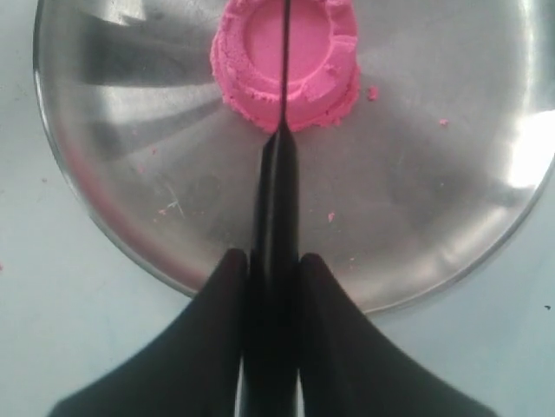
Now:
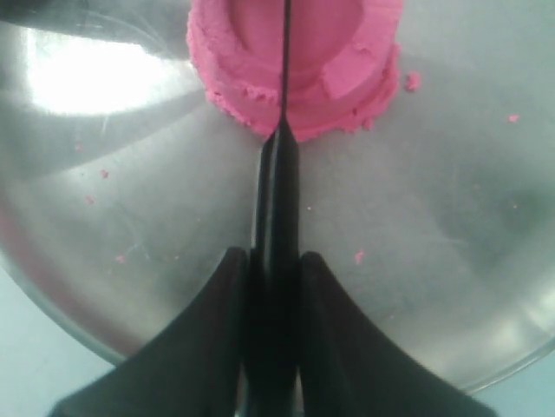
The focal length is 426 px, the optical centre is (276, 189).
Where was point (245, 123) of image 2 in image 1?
[250, 118]
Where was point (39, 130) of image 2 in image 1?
[107, 120]
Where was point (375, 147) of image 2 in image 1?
[344, 139]
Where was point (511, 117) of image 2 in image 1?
[441, 121]
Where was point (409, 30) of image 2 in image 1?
[372, 57]
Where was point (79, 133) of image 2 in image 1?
[135, 123]
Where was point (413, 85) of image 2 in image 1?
[373, 96]
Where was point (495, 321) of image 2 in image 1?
[424, 261]
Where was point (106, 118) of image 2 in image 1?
[155, 113]
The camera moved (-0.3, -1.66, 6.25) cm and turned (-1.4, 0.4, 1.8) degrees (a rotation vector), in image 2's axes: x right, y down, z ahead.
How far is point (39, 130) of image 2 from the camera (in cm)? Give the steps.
Match in image 1: (107, 120)
Lens distortion: small
With the camera's turn undone = (107, 120) rotated by (1.4, -0.4, -1.8) degrees = (101, 115)
Disparity in x = 101 - 39 = 62 px
Pixels from centre = 101 - 276 = -175 px
Depth = (focal length × move right - pixels from centre × move ahead) / disparity = (426 × (-0.3) - (-175) × 6.25) / 62 = (-127.8 - (-1093.75)) / 62 = 965.95 / 62 = 15.6 cm
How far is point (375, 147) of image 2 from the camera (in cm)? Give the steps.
Match in image 1: (344, 139)
Lens distortion: small
With the camera's turn undone = (344, 139) rotated by (1.4, -0.4, -1.8) degrees = (339, 126)
Disparity in x = 339 - 375 = -36 px
Pixels from centre = 339 - 276 = 63 px
Depth = (focal length × move right - pixels from centre × move ahead) / disparity = (426 × (-0.3) - 63 × 6.25) / (-36) = (-127.8 - 393.75) / (-36) = -521.55 / (-36) = 14.5 cm
